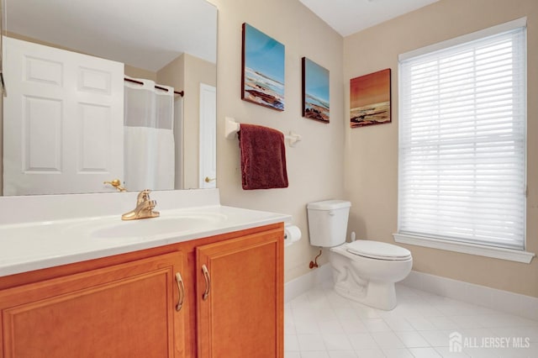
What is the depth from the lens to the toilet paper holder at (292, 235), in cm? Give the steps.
Opposite edges: (291, 224), (291, 244)
Physical span across the view: about 11.0 cm
Span in the image = 244 - 224 = 20 px
Focal length: about 260 px
Depth = focal length * physical span / span in the image = 260 * 11.0 / 20 = 143.0 cm
